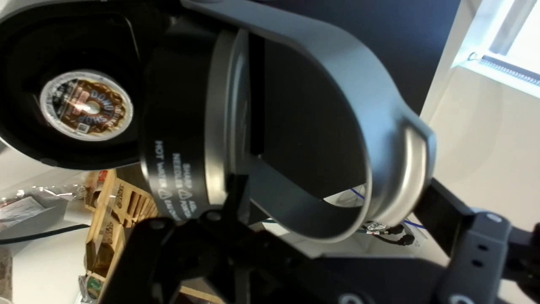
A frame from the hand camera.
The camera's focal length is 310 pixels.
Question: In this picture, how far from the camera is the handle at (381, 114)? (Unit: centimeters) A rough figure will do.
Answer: 13 cm

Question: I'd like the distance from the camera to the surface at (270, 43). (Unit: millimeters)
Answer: 208 mm

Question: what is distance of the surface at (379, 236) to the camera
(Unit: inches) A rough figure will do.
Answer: 33 in

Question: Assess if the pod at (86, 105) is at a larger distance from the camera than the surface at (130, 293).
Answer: yes

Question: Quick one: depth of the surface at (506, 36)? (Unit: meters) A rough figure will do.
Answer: 0.63 m

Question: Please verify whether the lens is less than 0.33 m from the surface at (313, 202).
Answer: yes

